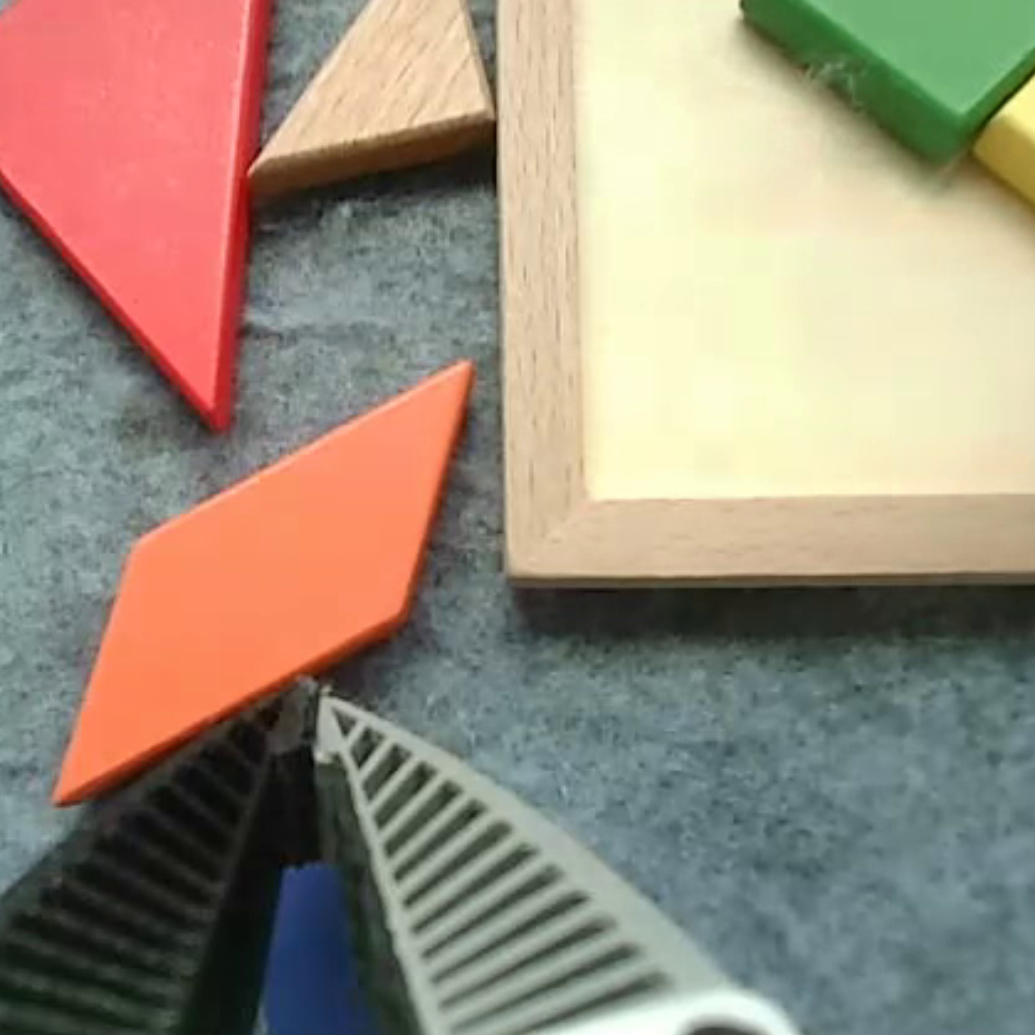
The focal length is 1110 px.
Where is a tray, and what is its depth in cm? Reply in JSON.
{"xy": [539, 258], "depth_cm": 14.3}
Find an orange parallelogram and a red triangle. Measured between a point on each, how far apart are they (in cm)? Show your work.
Orange parallelogram: at (282, 581), depth: about 13.8 cm
Red triangle: at (119, 134), depth: about 15.3 cm
Gap in the image plane: about 6.5 cm
Depth gap = 15.3 - 13.8 = 1.5 cm
Total distance = sqrt(gap in the image plane^2 + depth gap^2) = sqrt(6.5^2 + 1.5^2) = 6.7 cm
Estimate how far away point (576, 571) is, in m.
0.134
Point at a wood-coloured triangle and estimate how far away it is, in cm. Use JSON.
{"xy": [391, 87], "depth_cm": 15.1}
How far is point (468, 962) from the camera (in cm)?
8.3
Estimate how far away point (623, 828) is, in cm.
13.6
